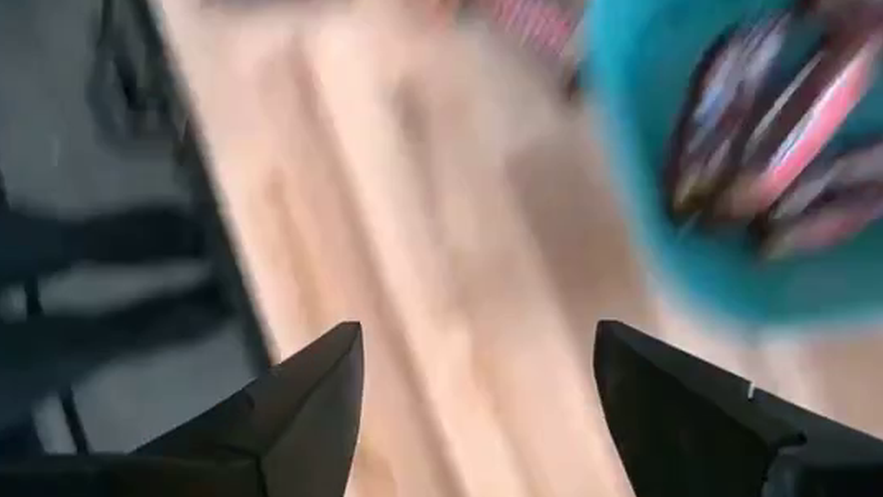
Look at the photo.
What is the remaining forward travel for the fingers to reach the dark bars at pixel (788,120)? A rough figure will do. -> 11cm
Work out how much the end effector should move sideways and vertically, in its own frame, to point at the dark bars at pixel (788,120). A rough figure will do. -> 13cm to the right / 3cm up
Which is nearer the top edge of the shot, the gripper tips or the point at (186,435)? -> the gripper tips
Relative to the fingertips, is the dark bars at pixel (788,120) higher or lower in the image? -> higher
